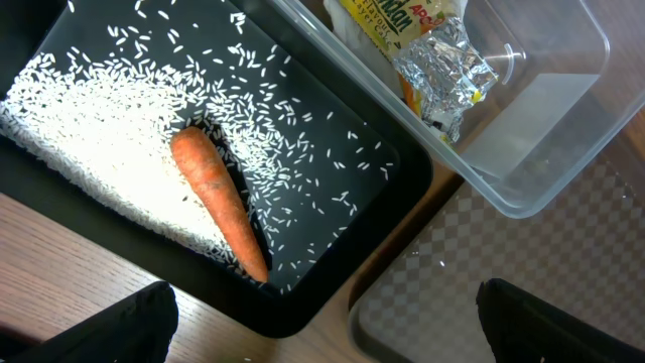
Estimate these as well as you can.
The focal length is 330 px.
the orange carrot at pixel (196, 155) left or right of hand: Left.
TCP delta to the black tray at pixel (276, 314): Left: 4.1 centimeters, down: 15.5 centimeters and forward: 13.3 centimeters.
the orange carrot at pixel (196, 155) distance from lens: 21.8 centimeters.
